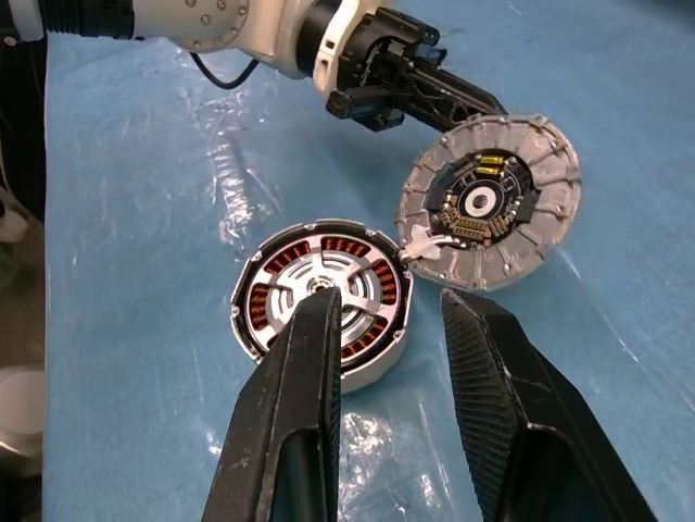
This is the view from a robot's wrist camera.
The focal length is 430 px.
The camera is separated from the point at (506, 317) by 81 millimeters.
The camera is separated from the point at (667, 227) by 263 millimeters.
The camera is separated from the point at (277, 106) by 374 millimeters.
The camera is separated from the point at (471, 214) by 201 millimeters.
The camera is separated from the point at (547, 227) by 184 millimeters.
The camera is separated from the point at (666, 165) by 291 millimeters.
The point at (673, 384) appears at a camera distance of 211 millimeters.
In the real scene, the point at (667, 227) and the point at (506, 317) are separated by 251 millimeters, point to point.
